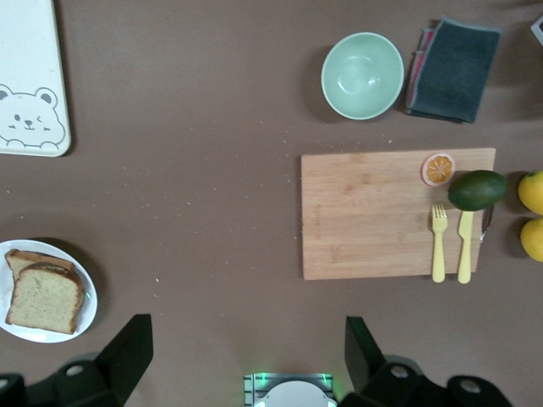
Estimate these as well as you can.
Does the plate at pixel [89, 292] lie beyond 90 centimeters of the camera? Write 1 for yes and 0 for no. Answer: 0
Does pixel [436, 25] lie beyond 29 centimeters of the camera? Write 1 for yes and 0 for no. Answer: 1
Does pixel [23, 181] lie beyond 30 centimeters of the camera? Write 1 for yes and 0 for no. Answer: 1
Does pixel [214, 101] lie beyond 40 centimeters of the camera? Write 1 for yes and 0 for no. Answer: 1
